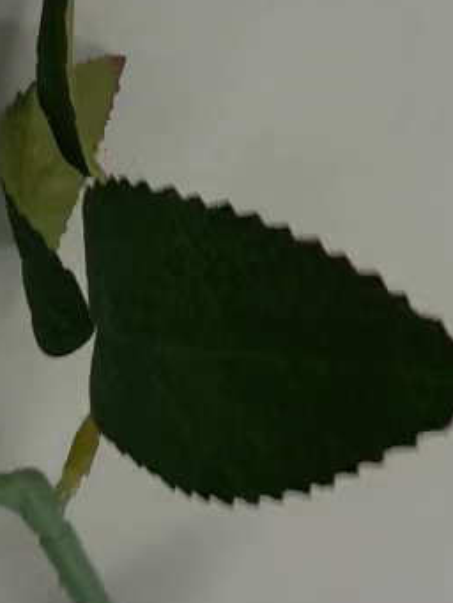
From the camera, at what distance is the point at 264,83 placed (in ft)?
0.494

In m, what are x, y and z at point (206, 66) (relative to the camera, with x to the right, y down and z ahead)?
(-0.004, -0.047, 0.141)

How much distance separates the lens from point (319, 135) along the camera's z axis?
6.49 inches

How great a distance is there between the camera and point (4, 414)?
0.140 metres

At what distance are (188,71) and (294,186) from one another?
0.040 meters

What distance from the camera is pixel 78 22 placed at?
4.85 inches

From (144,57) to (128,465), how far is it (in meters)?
0.091

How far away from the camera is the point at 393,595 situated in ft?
0.875

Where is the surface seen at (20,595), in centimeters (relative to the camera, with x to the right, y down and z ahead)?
(-4.7, 6.7, 15.7)

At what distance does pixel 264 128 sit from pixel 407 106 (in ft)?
0.156

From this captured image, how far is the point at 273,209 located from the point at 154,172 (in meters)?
0.034

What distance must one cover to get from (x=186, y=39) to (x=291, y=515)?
14.0 centimetres

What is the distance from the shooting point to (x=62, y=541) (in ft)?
0.522

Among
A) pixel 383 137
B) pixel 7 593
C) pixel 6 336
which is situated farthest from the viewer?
pixel 383 137

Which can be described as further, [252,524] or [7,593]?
[252,524]

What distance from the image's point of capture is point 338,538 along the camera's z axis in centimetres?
22.9

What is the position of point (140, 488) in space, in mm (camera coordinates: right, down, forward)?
(-21, 46, 168)

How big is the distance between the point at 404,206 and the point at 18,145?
115 millimetres

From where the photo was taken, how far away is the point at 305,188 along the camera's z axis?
168mm

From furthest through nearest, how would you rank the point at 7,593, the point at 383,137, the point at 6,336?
the point at 383,137 → the point at 7,593 → the point at 6,336

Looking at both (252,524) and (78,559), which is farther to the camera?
(252,524)

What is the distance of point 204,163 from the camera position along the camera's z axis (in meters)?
0.148
